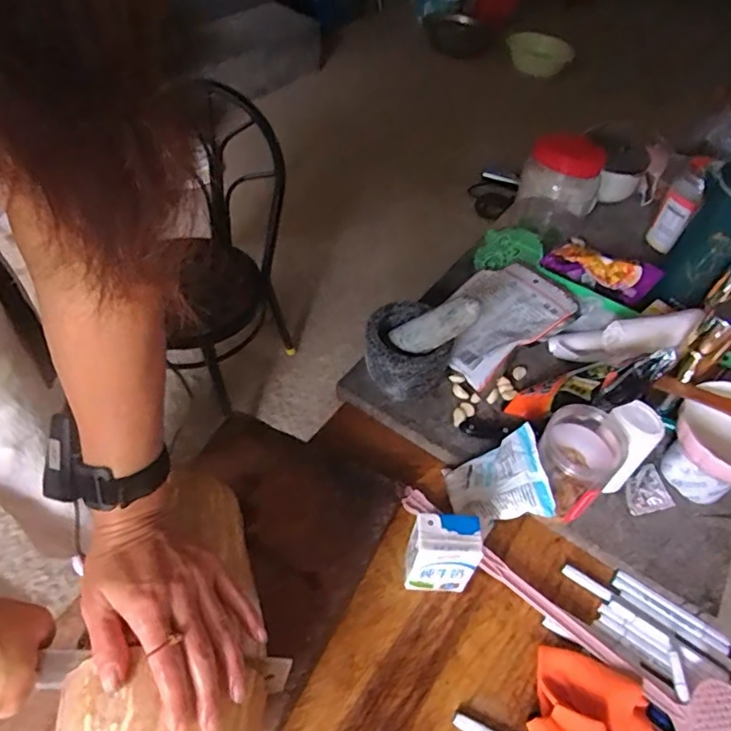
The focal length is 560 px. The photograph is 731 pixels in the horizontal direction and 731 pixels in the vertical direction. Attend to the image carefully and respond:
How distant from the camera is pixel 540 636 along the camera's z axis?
23.90 inches

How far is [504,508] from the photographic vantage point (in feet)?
2.061

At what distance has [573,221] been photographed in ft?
3.312

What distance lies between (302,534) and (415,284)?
1525 mm

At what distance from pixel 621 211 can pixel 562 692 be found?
868 millimetres

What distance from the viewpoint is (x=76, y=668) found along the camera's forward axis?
1.412ft

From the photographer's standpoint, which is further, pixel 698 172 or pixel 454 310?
pixel 698 172

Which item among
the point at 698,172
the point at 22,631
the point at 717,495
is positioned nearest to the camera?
the point at 22,631

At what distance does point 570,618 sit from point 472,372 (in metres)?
0.314

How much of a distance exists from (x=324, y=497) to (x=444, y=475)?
6.16 inches

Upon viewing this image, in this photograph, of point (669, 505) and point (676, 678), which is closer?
point (676, 678)

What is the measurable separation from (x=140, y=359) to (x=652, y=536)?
60.2cm

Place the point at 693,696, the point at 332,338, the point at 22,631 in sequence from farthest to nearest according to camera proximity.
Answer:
the point at 332,338 → the point at 693,696 → the point at 22,631

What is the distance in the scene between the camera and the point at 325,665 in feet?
1.923

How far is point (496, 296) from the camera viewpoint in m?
0.832

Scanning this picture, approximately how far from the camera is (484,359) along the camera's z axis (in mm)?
764

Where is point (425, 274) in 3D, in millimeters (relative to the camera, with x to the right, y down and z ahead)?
(225, -336, 2049)

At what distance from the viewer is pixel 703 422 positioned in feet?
2.168

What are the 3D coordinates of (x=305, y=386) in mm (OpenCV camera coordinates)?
(-156, 55, 1533)

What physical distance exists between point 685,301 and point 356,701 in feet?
2.281

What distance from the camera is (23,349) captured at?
0.595 meters

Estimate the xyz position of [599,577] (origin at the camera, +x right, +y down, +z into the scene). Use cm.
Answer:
(27.9, 25.0, 65.6)

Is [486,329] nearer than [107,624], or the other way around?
[107,624]
